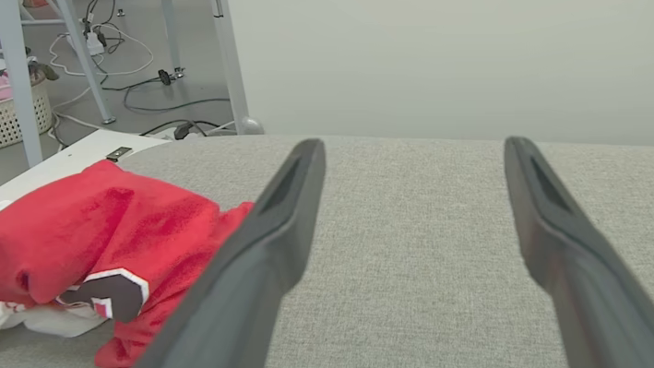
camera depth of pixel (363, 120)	0.75 m
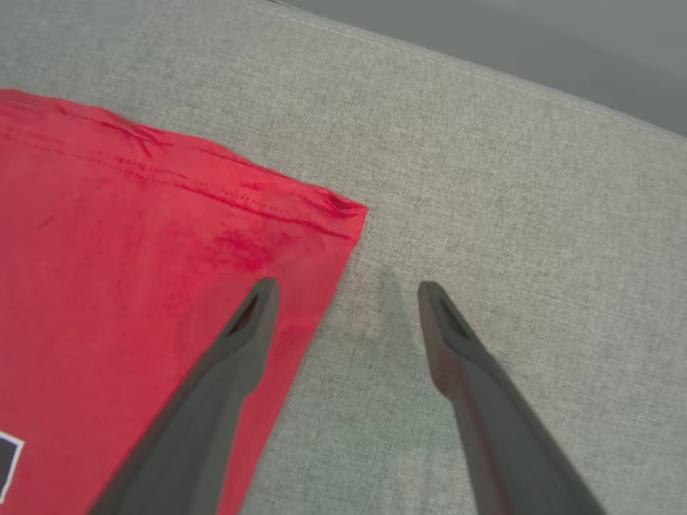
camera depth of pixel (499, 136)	0.17 m
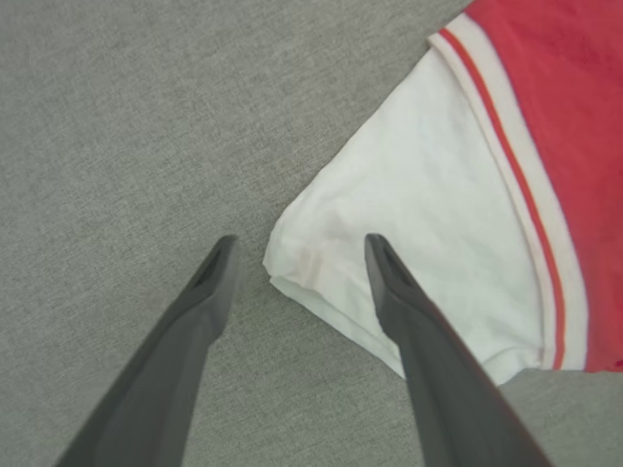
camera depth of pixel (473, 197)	0.14 m
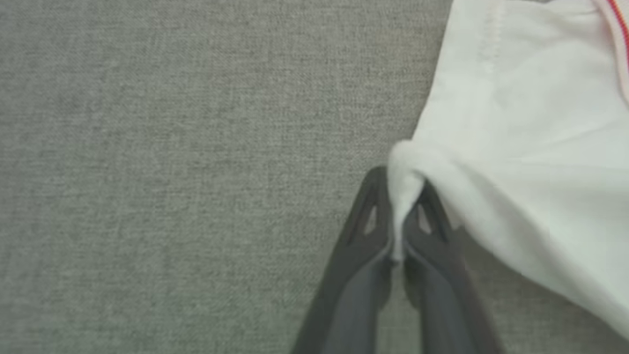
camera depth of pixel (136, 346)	0.12 m
